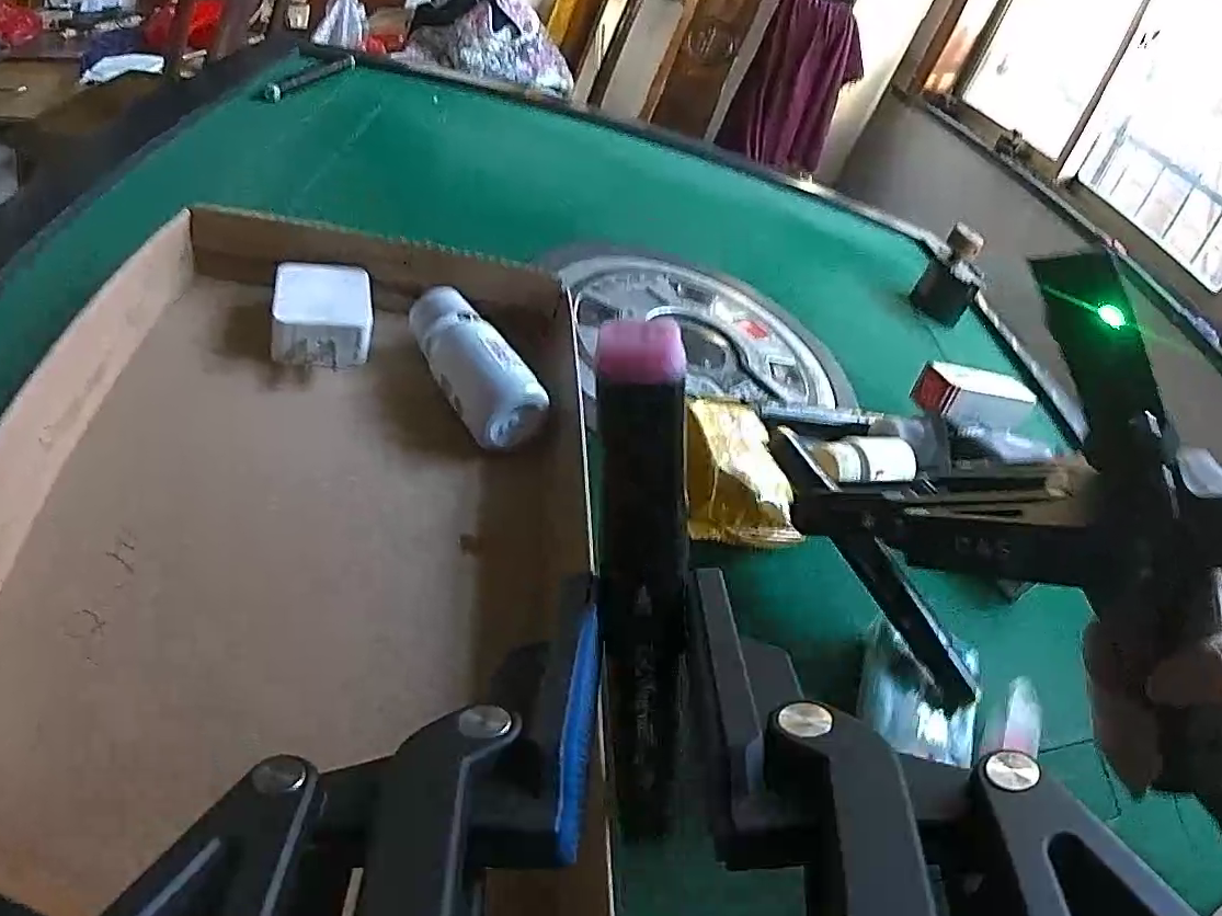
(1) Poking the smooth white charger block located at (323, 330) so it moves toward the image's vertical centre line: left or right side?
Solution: Left
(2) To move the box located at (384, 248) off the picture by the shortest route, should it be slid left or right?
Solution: Left
